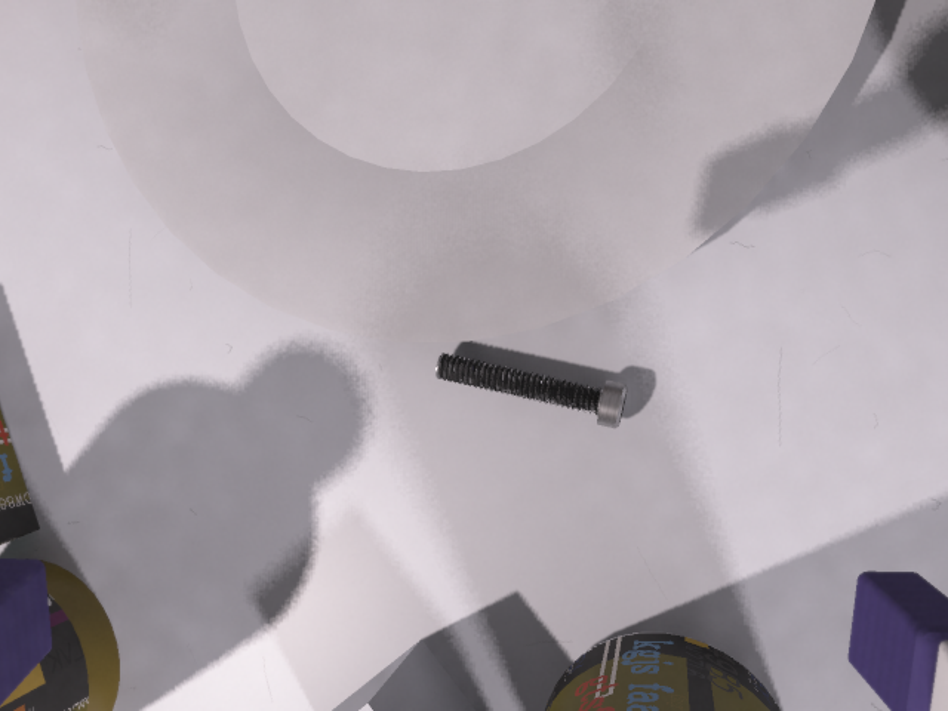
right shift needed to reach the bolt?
yes
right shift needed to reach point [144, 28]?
no
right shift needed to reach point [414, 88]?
no
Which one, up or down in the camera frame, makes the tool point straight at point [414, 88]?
up
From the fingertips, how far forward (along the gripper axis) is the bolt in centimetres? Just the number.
11.4
